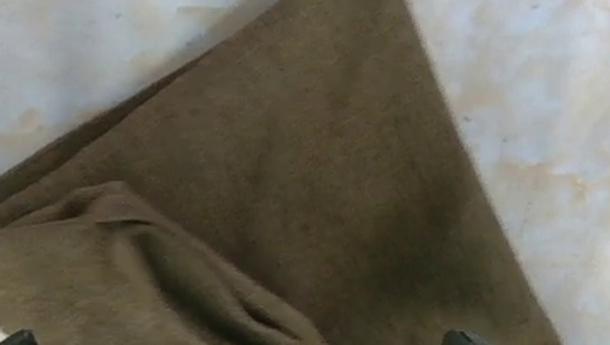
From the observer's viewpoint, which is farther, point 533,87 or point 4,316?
point 533,87

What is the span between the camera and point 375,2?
10.09 inches

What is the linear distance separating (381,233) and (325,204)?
0.03 m

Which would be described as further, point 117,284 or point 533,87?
point 533,87

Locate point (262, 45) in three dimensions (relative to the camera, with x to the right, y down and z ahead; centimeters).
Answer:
(-1.4, -4.0, 24.2)

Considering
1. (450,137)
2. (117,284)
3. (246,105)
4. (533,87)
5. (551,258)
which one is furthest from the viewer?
(551,258)

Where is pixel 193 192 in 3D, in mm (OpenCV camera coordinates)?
(-36, 7, 239)

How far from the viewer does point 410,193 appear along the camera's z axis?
10.98 inches

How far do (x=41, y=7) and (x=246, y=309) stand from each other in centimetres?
10.9

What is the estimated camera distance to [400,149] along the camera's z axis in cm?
27.3

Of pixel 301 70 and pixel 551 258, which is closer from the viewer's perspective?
pixel 301 70

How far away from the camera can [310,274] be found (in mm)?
269

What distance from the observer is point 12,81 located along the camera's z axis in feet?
0.69

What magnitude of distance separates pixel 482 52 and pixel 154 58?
0.415ft

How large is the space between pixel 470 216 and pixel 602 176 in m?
0.08

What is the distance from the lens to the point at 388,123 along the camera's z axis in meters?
0.27

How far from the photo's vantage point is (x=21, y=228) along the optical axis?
0.21 meters

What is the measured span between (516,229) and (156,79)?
16.7 centimetres

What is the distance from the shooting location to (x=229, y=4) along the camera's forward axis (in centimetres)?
23.8

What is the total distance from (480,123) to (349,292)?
0.08 meters

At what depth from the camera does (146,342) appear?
0.23m

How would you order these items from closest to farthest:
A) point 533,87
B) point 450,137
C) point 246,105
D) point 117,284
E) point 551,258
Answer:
point 117,284 → point 246,105 → point 450,137 → point 533,87 → point 551,258

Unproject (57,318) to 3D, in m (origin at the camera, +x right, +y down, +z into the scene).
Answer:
(-0.076, 0.045, 0.218)
